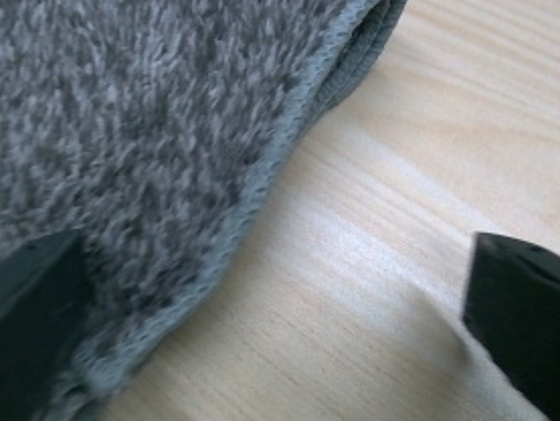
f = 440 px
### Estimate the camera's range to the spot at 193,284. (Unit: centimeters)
8.6 centimeters

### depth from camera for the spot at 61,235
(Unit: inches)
3.1 inches

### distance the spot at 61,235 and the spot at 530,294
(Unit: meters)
0.082 meters

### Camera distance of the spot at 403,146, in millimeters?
130 millimeters

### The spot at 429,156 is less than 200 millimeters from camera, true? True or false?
true

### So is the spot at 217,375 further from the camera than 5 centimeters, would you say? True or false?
true

